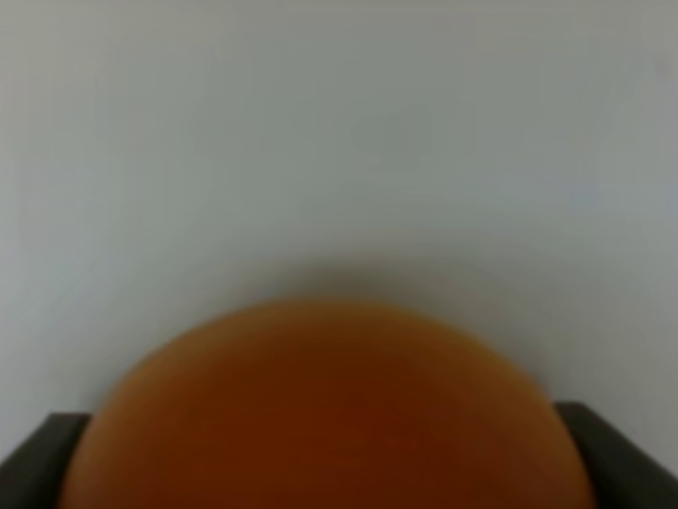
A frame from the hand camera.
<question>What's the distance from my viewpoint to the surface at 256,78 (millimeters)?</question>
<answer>Somewhere near 132mm.</answer>
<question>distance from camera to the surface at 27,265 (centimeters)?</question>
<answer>Around 13.1cm.</answer>
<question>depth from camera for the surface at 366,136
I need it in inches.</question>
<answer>Maybe 5.3in.</answer>
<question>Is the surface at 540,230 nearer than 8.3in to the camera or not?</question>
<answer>Yes.</answer>
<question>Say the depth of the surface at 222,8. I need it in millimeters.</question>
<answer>Roughly 131mm from the viewpoint.</answer>
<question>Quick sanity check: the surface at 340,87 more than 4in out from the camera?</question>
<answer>Yes.</answer>
